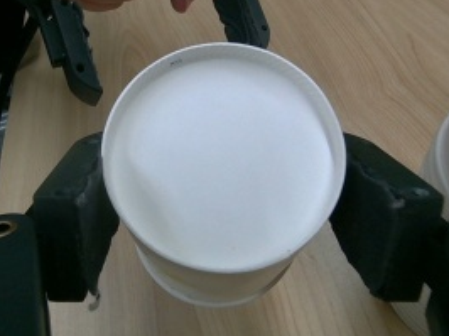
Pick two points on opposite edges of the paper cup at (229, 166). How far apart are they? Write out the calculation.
Real span ≈ 5.2 cm
Edge pixels: (123, 220), (334, 114)
Span in pixels = √((334 - 123)² + (220 - 114)²) = 236 px
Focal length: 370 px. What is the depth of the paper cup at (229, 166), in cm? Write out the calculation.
Depth = focal length × real span / span in pixels = 370 × 5.2 / 236 = 8.2 cm
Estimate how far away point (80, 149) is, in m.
0.09
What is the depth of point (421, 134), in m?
0.23
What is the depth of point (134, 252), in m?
0.23
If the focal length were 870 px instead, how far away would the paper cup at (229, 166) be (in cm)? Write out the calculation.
Depth = focal length × real span / span in pixels = 870 × 5.2 / 236 = 19.2 cm
